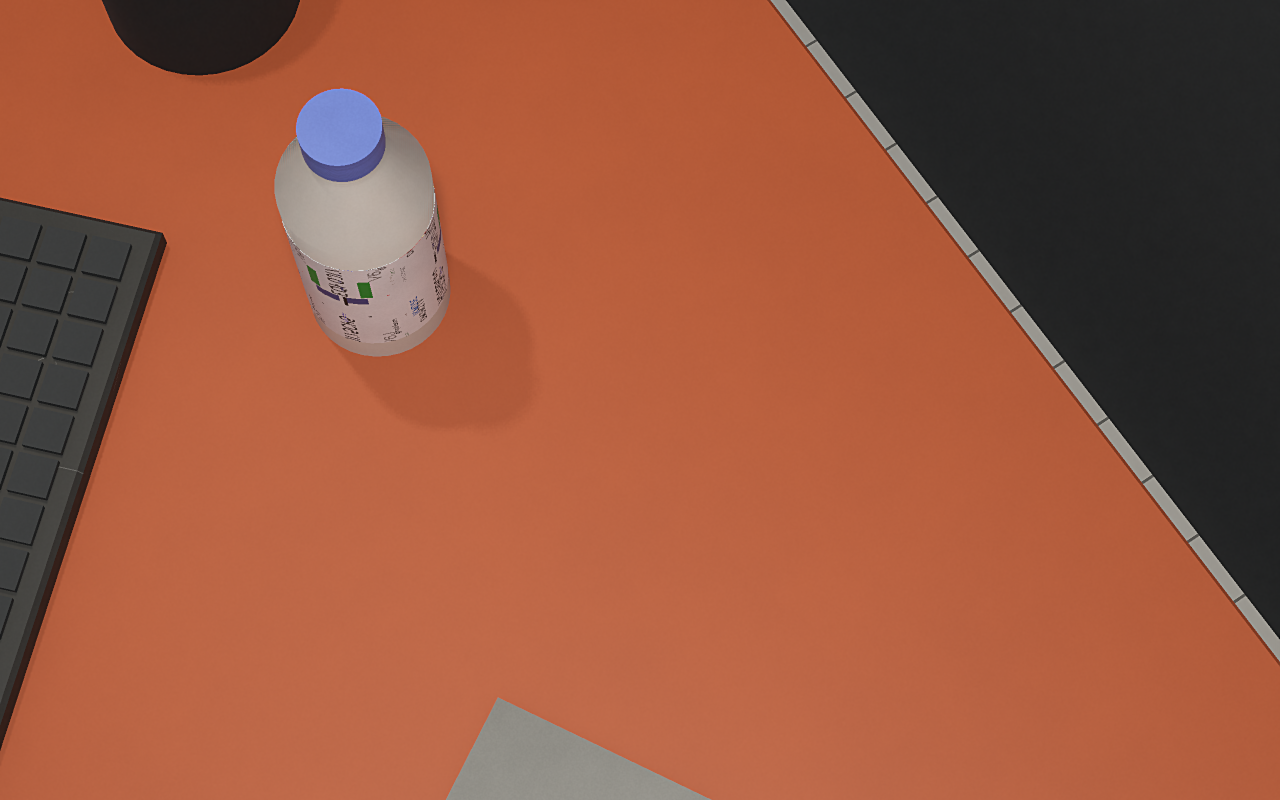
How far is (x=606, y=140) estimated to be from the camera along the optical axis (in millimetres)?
938

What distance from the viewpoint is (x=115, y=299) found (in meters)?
0.895

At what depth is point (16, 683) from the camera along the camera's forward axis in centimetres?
84.6

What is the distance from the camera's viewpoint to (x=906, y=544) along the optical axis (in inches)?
34.61

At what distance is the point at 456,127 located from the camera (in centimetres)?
93.9

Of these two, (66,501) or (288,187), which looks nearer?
(288,187)

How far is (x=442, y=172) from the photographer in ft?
3.056

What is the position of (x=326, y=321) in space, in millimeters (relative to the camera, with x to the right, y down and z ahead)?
(-125, -31, 885)

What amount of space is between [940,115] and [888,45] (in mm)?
62

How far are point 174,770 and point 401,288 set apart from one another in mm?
203

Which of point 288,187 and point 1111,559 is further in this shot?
point 1111,559

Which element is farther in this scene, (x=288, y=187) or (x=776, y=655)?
(x=776, y=655)

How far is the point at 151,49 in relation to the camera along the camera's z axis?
3.056 feet

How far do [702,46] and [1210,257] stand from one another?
0.457 m

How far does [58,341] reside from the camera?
0.885 metres

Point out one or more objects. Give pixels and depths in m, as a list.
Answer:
- bottle (363, 225): 0.798 m

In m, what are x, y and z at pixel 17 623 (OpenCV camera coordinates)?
(-0.238, 0.086, 0.849)

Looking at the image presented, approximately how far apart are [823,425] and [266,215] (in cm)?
24.7
